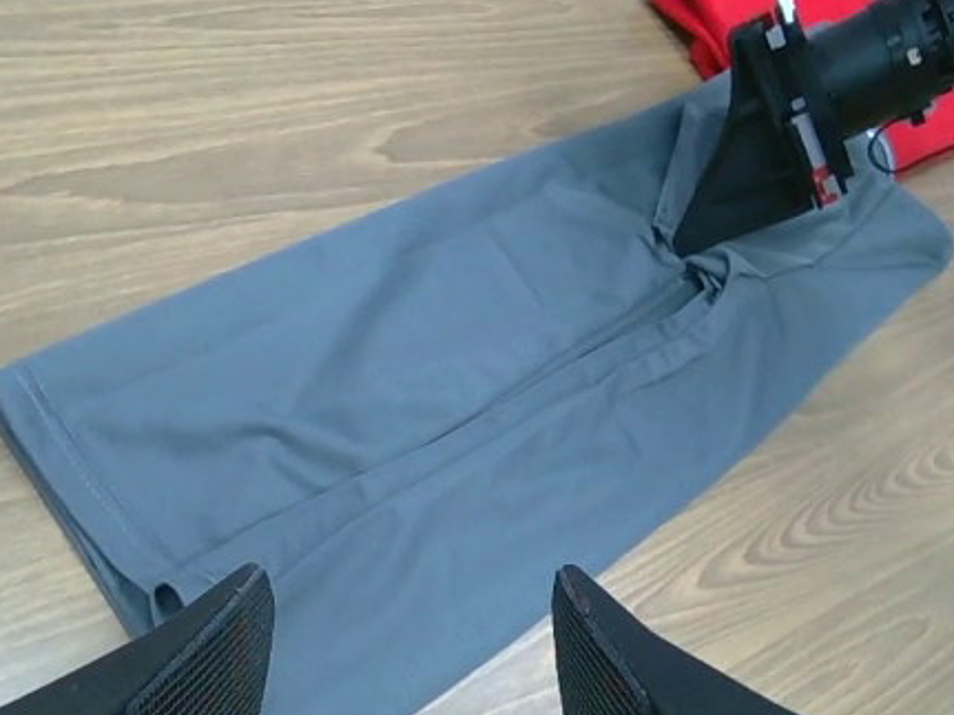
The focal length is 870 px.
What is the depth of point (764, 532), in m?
0.470
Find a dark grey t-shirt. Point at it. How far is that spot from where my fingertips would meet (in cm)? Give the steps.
Where the fingertips would meet: pixel (406, 585), depth ≈ 14.9 cm
Dark grey t-shirt: pixel (470, 388), depth ≈ 42.6 cm
Ahead = object depth − fingertip depth = 42.6 − 14.9 = 27.7 cm
Right of the fingertips ≈ 1.9 cm
Down from the fingertips ≈ -6.1 cm
Total distance = √(ahead² + right² + down²) = √(27.7² + 1.9² + (-6.1)²) = 28.4 cm
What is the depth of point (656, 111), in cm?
55.6
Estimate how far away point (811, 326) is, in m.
0.532
